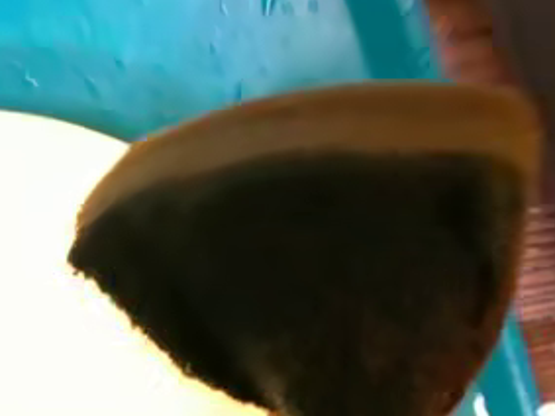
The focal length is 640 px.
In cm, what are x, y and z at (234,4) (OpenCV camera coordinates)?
(-1.0, -5.1, 16.5)

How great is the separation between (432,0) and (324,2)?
0.027 metres

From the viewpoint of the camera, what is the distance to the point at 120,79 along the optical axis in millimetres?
172

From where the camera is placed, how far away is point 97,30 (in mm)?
170

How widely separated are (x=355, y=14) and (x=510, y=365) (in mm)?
103

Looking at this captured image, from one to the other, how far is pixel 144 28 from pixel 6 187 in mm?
55

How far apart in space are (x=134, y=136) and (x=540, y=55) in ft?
0.354

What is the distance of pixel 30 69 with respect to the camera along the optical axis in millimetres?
174

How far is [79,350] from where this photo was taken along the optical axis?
7.24 inches

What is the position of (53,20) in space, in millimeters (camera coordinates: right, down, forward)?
(-55, -47, 171)

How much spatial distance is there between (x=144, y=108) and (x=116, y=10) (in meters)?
0.025

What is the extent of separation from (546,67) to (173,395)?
136 mm

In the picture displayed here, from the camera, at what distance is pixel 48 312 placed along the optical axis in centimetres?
18.3

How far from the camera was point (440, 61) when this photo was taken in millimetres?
162

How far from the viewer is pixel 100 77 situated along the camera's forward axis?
17.2 centimetres

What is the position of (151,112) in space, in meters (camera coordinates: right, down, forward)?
(-0.032, -0.025, 0.173)

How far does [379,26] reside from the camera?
6.39 inches

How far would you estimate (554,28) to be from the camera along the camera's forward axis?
6.18 inches
